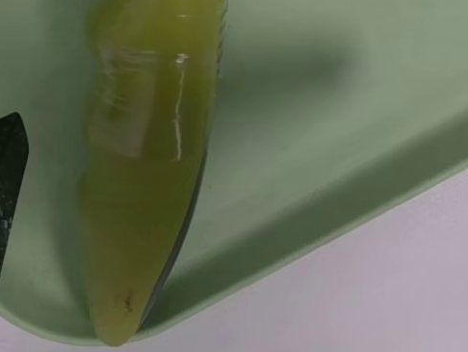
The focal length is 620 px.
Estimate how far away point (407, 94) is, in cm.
16.4
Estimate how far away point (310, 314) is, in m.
0.20
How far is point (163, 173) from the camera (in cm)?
13.6
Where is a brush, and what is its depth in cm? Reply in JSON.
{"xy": [151, 131], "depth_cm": 13.1}
